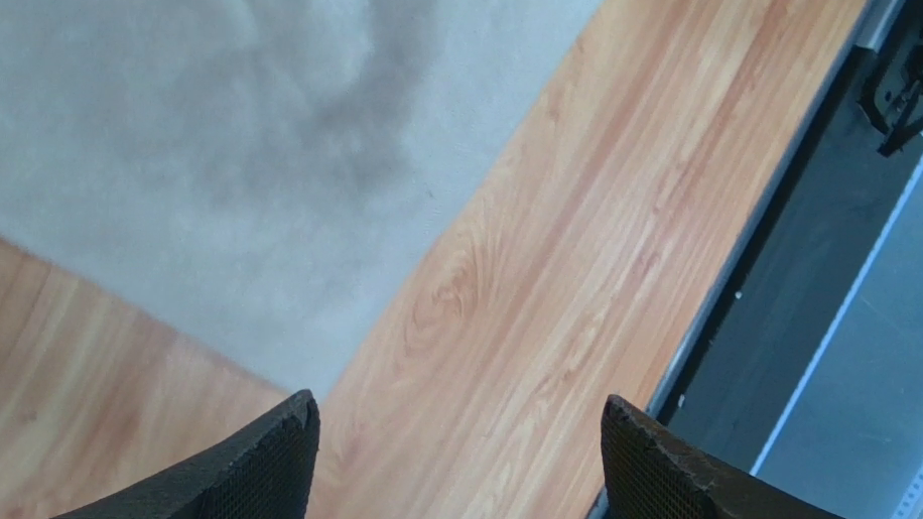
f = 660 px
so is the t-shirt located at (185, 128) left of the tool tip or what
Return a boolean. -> true
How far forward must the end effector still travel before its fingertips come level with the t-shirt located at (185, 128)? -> 9.0 cm
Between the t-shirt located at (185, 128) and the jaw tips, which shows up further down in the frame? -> the jaw tips
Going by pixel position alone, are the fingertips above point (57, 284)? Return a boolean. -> false
